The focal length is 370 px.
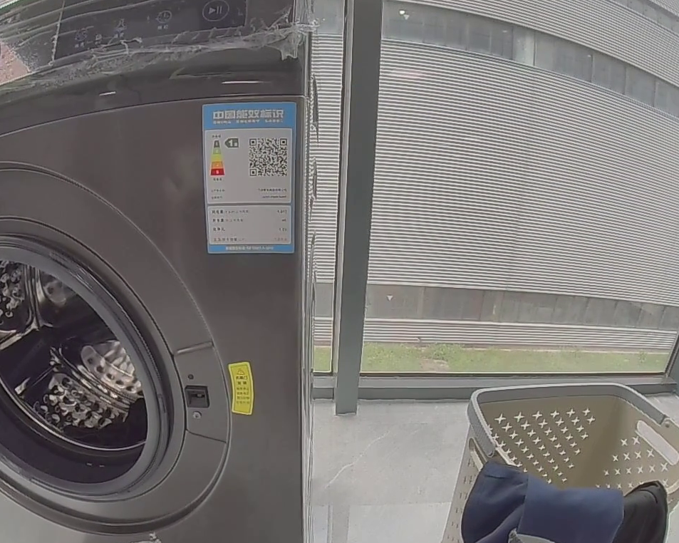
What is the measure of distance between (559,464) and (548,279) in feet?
2.32

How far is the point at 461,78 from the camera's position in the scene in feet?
3.30

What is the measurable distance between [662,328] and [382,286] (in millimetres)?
1258

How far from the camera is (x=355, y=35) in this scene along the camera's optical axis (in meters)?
0.82

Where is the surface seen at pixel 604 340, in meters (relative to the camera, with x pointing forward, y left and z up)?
(1.262, -1.046, -0.225)

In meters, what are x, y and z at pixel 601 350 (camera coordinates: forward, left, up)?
(1.270, -1.044, -0.264)

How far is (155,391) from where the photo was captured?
12.47 inches

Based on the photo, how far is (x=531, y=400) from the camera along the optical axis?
0.58m

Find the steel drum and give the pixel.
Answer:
[51,360]

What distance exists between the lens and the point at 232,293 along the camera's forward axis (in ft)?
0.95

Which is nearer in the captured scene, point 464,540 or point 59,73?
point 59,73

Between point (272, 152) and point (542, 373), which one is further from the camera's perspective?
point (542, 373)

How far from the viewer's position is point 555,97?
1.03 metres

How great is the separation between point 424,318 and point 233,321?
959 mm

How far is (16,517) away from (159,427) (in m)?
0.37

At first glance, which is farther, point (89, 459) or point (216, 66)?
point (89, 459)

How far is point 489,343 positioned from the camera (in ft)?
4.01

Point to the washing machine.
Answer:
[241,438]

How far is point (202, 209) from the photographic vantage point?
0.27 m
